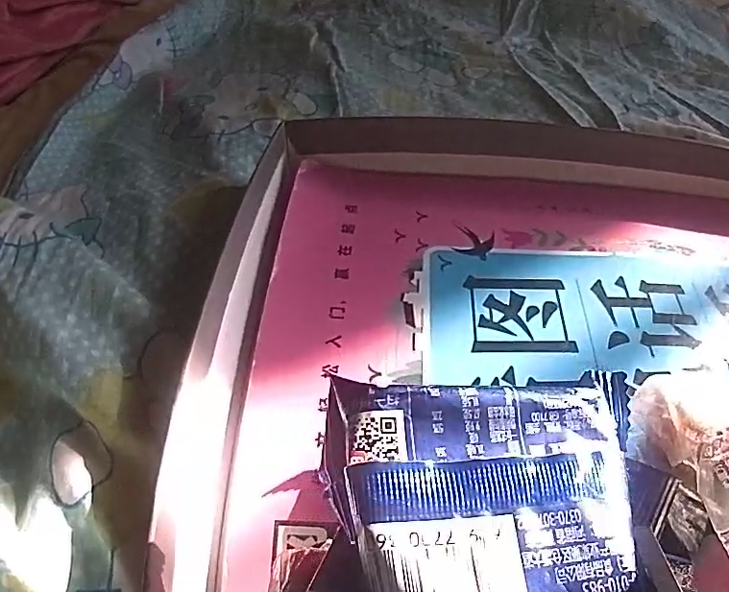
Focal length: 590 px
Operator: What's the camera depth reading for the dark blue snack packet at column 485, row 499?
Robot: Around 9.6 cm.
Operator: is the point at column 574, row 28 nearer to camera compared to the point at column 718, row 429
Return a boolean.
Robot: False
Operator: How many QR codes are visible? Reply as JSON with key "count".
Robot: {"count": 1}
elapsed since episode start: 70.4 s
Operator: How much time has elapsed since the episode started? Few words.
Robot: 70.4 s
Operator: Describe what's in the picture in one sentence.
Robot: An open box on a cartoon-patterned bedsheet holds blue snack packets on top of a pink and blue cover with Chinese text.
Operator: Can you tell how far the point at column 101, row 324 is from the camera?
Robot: Around 19.4 cm.
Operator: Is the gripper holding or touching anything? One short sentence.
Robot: No gripper is clearly visible, so I can't see it holding anything.
